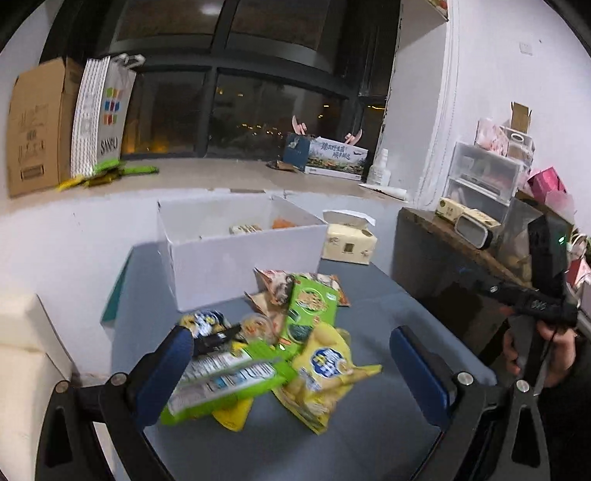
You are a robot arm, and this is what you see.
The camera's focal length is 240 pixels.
point x=163, y=264 depth (from camera) (inches)	16.1
point x=281, y=339 observed depth (inches)	11.0
shallower of point x=450, y=146 and point x=341, y=392	point x=341, y=392
